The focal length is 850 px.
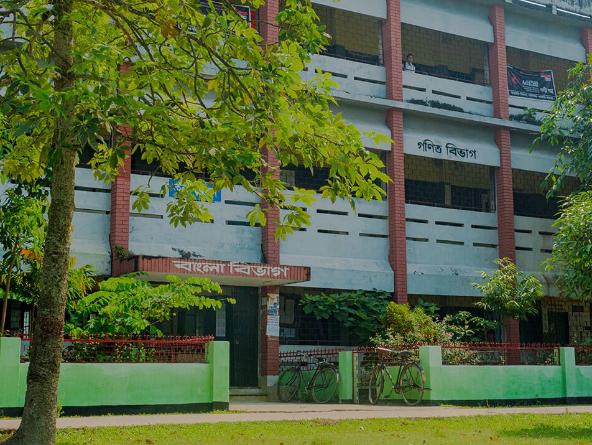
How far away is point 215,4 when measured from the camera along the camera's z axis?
70.2 ft

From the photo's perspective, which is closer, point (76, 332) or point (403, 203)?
point (76, 332)

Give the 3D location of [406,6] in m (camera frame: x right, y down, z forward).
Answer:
(3.23, -6.31, 24.43)

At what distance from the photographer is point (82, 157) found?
2093cm

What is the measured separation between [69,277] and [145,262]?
4603mm

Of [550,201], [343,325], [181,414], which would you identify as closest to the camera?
[181,414]

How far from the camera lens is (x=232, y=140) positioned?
8141 mm

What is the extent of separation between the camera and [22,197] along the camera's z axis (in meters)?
13.9

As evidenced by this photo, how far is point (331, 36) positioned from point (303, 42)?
49.7 ft

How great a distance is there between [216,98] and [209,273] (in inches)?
410

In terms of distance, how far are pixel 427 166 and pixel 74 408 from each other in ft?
51.0

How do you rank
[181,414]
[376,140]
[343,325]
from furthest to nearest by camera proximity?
[343,325], [181,414], [376,140]

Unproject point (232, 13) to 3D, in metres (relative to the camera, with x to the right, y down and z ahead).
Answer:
(-0.73, -2.40, 9.59)

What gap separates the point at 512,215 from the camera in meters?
25.2

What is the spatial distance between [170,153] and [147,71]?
98 centimetres

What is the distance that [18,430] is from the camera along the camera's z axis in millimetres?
8834

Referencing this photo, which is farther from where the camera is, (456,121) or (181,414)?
(456,121)

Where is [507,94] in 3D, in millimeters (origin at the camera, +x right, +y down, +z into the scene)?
(6461, -3899, 25682)

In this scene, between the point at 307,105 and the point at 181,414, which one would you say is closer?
the point at 307,105

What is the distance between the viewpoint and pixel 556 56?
26.7m

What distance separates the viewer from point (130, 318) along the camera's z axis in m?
14.7

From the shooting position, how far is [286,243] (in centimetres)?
2167

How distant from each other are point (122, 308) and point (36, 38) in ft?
24.9
